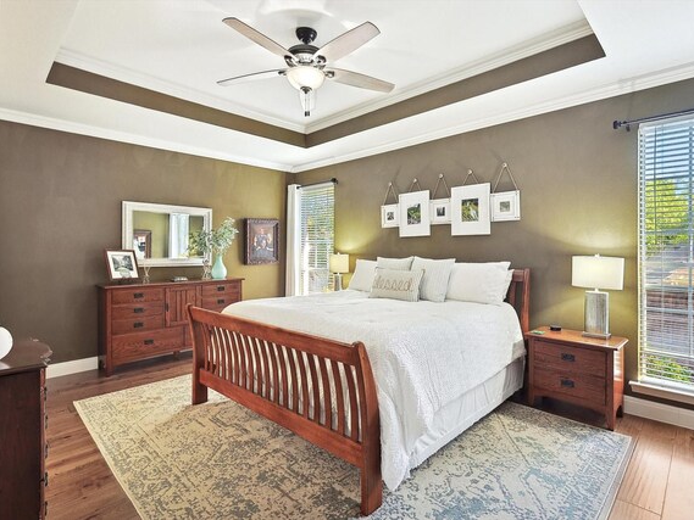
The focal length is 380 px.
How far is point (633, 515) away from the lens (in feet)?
6.11

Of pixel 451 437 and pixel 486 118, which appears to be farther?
pixel 486 118

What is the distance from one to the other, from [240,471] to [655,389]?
3.01 m

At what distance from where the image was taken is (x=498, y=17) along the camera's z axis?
2608mm

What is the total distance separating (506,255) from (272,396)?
2.58m

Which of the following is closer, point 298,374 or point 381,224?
point 298,374

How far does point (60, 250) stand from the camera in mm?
3981

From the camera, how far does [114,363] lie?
12.9 ft

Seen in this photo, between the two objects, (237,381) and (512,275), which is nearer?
(237,381)

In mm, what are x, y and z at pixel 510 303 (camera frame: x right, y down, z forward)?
(1505, 404, 3506)

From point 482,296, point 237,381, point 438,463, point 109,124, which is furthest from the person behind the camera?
point 109,124

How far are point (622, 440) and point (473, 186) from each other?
2465 millimetres

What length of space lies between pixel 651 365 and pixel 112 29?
475 cm

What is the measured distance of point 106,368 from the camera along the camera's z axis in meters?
3.92

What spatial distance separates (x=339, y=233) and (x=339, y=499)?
3791mm

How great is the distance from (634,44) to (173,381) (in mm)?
4573

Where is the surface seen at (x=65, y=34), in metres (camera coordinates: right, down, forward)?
(-1.89, -1.51, 2.57)

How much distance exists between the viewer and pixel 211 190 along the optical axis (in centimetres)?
511

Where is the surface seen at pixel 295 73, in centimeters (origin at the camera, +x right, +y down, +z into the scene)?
(-36, -130, 266)

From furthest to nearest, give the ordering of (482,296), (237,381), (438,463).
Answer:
(482,296), (237,381), (438,463)

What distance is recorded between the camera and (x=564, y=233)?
336 cm

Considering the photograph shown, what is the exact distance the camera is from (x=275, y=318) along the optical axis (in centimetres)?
273

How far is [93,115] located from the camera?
12.3 ft
